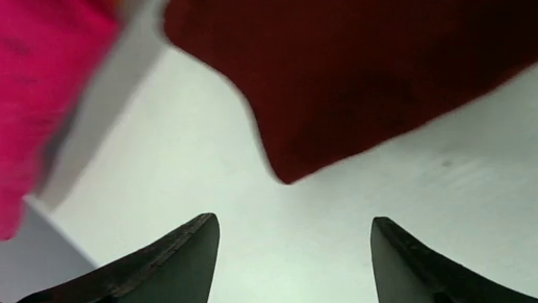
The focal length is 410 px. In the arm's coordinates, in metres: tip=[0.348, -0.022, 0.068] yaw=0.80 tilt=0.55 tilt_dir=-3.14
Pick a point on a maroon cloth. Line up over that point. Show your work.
Maroon cloth: at (353, 30)
Spot straight below the gripper: (339, 167)
Gap right in the image: about 0.007 m
Gap up in the image: about 0.063 m
Image right, in the arm's axes = (cos(yaw), sin(yaw)) = (cos(0.80), sin(0.80)) = (0.697, 0.717)
Image up, in the arm's axes = (-sin(yaw), cos(yaw)) = (-0.717, 0.697)
Move = gap right * image right + gap up * image up = 0.007 * (0.697, 0.717) + 0.063 * (-0.717, 0.697) = (-0.040, 0.049) m
New position = tip + move = (0.348, -0.022) + (-0.040, 0.049) = (0.308, 0.027) m
Length of the move = sqrt((-0.040)^2 + 0.049^2) = 0.063 m
Lined up before the move (within 0.02 m)? 0.063 >= 0.02, so no
